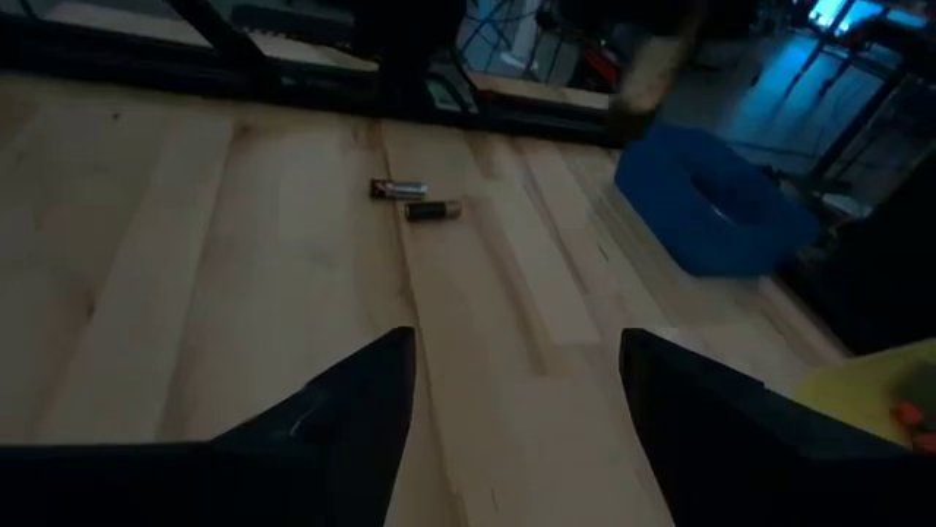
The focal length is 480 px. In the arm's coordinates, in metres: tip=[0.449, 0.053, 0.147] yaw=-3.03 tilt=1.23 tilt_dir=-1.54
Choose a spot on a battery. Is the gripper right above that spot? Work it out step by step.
Battery: at (388, 189)
Where the gripper would land: below the image
Gap right in the image ≈ -0.053 m
Gap up in the image ≈ 0.273 m
Image right, in the arm's axes = (cos(yaw), sin(yaw)) = (cos(-3.03), sin(-3.03)) = (-0.994, -0.111)
Image up, in the arm's axes = (-sin(yaw), cos(yaw)) = (0.111, -0.994)
Move = gap right × image right + gap up × image up = -0.053 × (-0.994, -0.111) + 0.273 × (0.111, -0.994) = (0.083, -0.265) m
Goal = tip + move = (0.449, 0.053) + (0.083, -0.265) = (0.532, -0.212) m
Length of the move = √(0.083² + (-0.265)²) = 0.278 m
Lined up (within 0.02 m)? 0.278 ≥ 0.02, so no
